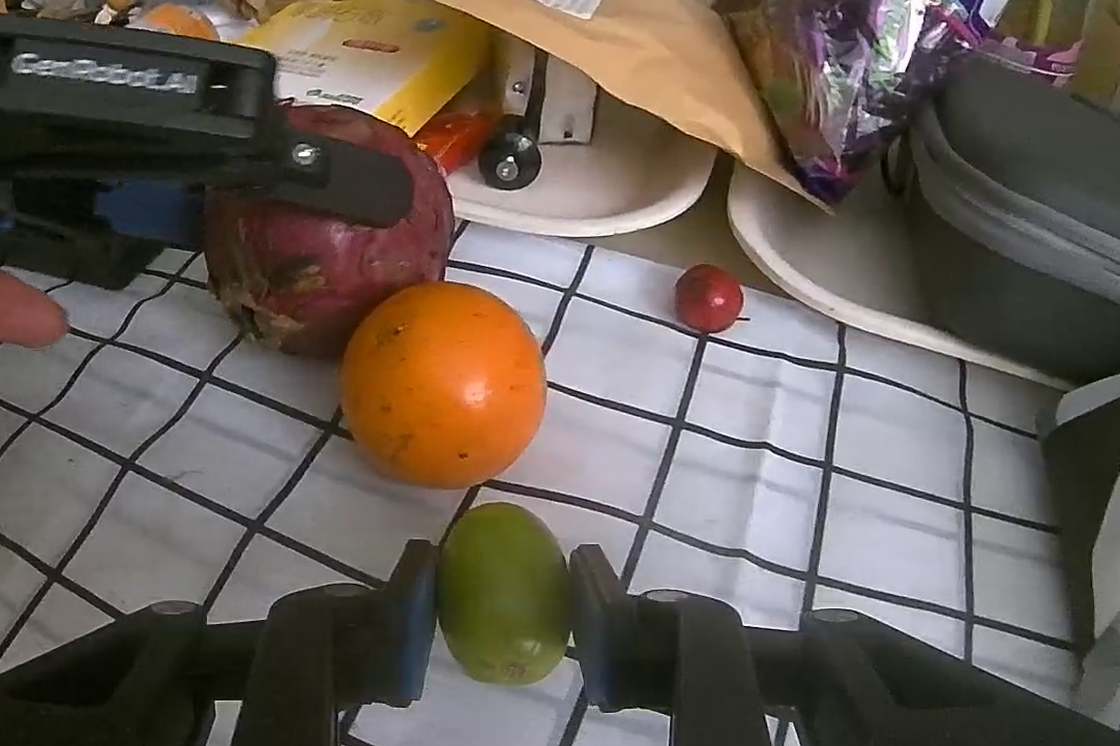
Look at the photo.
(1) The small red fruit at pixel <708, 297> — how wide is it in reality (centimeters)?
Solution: 2.3 centimeters.
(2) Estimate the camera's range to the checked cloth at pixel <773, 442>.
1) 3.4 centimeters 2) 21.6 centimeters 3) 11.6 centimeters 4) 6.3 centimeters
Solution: 2)
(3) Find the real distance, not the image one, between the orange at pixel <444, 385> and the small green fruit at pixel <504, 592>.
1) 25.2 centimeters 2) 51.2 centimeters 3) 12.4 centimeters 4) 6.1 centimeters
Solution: 4)
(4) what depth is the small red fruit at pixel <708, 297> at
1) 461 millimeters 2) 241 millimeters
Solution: 2)
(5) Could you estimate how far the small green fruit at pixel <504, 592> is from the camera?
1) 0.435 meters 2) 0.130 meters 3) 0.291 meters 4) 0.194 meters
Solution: 2)
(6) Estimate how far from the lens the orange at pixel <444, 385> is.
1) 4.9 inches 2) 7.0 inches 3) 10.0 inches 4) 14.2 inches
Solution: 2)
